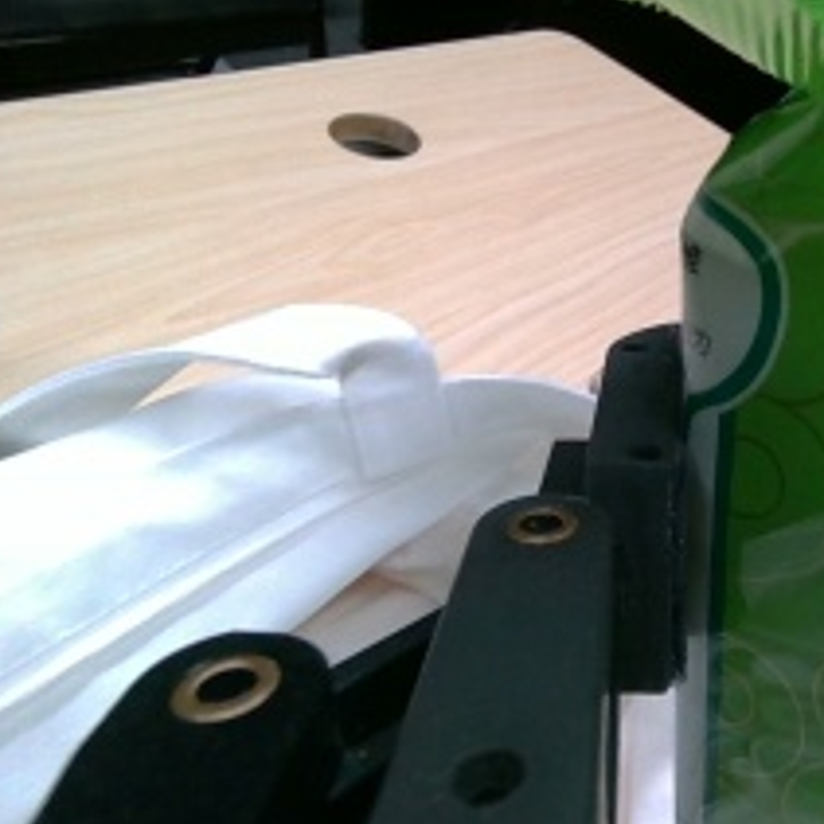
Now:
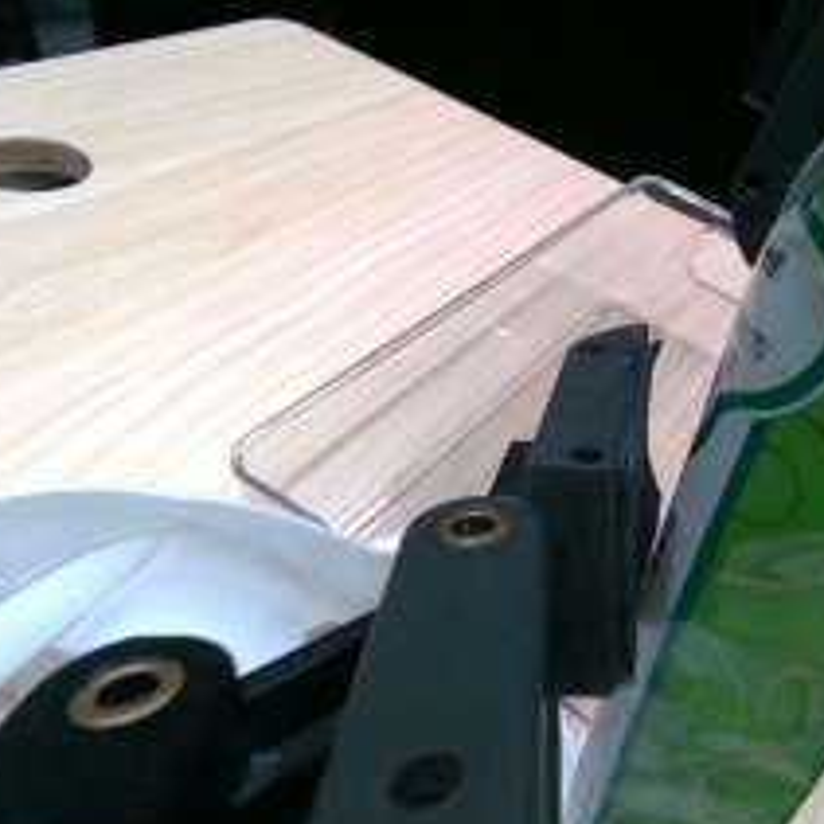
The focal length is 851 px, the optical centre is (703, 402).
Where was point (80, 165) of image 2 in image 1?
[408, 141]
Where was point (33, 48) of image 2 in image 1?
[320, 40]
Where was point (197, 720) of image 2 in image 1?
on the gripper
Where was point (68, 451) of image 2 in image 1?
hidden
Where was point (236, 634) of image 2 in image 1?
hidden
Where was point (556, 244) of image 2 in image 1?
hidden
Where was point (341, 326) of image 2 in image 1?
[613, 301]
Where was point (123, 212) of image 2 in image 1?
[444, 183]
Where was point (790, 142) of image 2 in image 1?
moved
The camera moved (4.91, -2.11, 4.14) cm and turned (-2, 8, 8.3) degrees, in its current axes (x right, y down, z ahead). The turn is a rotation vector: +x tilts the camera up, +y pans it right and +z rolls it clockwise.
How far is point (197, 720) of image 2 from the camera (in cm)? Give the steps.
Match in image 1: it moves with the camera, so can't triangulate
Depth by eye ≈ 5.7 cm
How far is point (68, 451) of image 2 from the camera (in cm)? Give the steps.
Match in image 1: hidden, so can't triangulate
Depth by eye ≈ 29.3 cm
